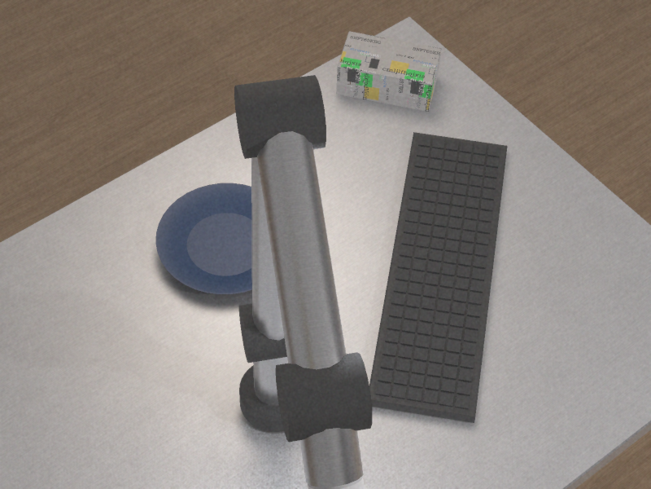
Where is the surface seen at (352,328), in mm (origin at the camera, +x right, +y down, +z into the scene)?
(34, 104, 1693)

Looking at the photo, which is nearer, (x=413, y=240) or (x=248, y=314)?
(x=248, y=314)

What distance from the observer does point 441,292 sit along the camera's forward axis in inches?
67.28

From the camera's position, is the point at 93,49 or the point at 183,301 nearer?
the point at 183,301

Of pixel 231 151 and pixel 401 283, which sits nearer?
pixel 401 283

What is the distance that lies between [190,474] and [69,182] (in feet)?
4.395

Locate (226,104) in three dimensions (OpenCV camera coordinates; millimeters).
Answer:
(-213, -301, 2935)

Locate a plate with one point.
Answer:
[209, 239]

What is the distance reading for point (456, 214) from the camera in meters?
1.784

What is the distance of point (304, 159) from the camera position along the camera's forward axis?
1.152m

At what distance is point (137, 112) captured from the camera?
2.914 metres

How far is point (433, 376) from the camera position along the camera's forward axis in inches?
64.46

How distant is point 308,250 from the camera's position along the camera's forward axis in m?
1.133

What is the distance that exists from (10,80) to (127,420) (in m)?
1.535

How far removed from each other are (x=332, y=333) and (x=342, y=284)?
2.001 feet

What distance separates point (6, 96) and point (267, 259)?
175.0 cm

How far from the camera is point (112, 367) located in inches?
64.93

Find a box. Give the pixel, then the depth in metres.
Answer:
(388, 71), 1.882 metres

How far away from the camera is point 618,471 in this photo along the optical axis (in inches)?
95.65
